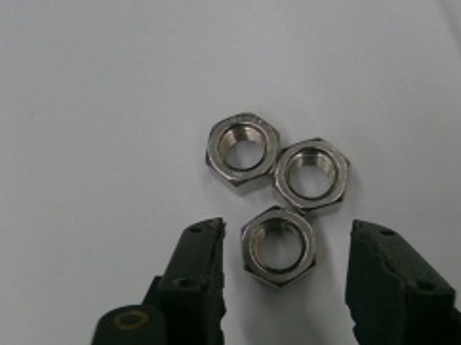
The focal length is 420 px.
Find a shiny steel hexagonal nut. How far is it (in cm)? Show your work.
Location: (315, 151)
Opposite edges: (275, 176), (347, 176)
Size in the image = 347 − 275 = 72 px
Physical size ≈ 2.1 cm
Distance from the camera = focal length × physical size / size in the image = 420 × 2.1 / 72 = 12.2 cm
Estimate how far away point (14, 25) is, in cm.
15.4
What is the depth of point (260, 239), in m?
0.124
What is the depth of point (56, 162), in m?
0.141
